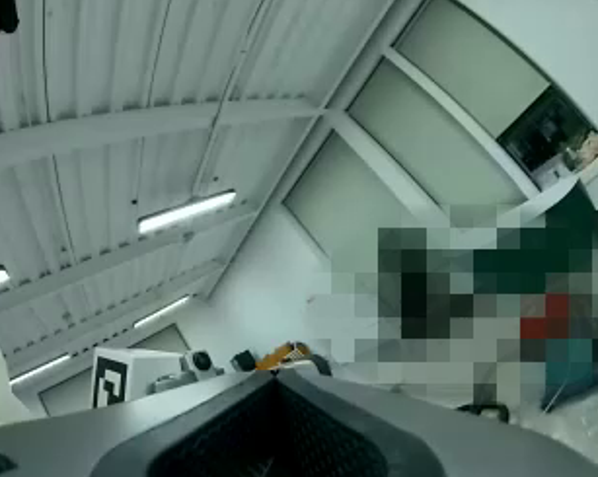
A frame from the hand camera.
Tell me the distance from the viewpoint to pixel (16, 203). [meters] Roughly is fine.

Its depth is about 1.68 m.

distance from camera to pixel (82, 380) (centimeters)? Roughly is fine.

Approximately 464 cm.

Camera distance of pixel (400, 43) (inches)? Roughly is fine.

It's about 108 in away.

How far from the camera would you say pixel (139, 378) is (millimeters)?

About 188 mm.

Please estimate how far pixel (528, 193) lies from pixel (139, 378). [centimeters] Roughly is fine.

About 313 cm apart.

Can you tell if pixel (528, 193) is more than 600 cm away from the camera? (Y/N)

N

